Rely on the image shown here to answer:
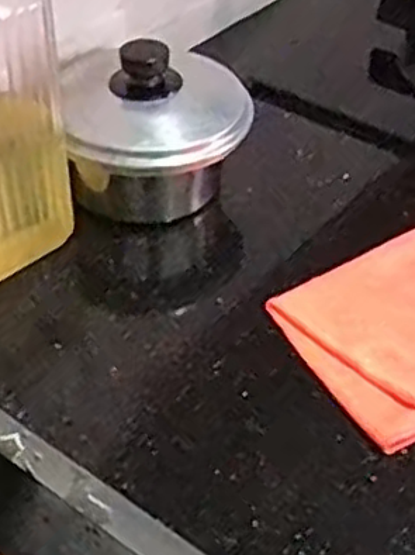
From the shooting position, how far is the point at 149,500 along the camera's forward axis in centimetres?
51.6

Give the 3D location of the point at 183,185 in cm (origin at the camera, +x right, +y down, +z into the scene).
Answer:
(-2.1, -7.9, 74.1)

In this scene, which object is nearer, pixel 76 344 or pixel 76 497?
pixel 76 497

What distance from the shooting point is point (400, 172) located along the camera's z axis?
2.704 ft

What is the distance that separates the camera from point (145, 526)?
1.640 feet

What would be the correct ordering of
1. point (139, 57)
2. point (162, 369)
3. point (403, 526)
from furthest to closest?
point (139, 57)
point (162, 369)
point (403, 526)

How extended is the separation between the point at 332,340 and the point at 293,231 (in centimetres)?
17.7

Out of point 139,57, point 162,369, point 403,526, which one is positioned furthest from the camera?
point 139,57

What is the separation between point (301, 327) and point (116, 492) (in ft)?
0.599

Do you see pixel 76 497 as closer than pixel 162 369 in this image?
Yes

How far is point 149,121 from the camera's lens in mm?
668

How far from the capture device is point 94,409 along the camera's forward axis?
0.565m

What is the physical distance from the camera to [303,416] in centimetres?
56.6

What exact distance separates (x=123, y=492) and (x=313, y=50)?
2.196ft

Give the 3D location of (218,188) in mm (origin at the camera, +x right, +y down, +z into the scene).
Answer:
(10, -79, 764)

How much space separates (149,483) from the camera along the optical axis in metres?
0.526

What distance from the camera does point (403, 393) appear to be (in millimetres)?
569

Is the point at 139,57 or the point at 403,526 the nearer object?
the point at 403,526

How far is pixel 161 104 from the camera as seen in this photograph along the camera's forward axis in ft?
2.216

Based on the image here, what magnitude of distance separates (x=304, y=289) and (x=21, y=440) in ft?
0.772

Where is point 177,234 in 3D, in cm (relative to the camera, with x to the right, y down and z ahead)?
(-2.6, -3.7, 75.0)

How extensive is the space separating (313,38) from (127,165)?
0.466 m
